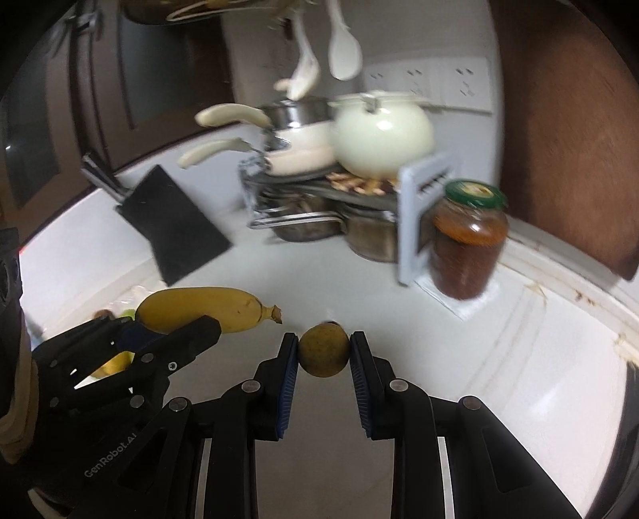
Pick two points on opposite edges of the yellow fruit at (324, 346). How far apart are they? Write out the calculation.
Actual size ~ 2.6 cm
Edge pixels: (324, 322), (324, 377)
Size in pixels = 377 - 322 = 55 px
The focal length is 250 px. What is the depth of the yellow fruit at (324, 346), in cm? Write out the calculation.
Depth = focal length * actual size / size in pixels = 250 * 2.6 / 55 = 11.8 cm
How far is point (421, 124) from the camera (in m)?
0.267
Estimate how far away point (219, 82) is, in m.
0.441
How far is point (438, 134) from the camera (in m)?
0.334
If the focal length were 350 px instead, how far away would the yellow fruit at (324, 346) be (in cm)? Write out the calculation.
Depth = focal length * actual size / size in pixels = 350 * 2.6 / 55 = 16.5 cm
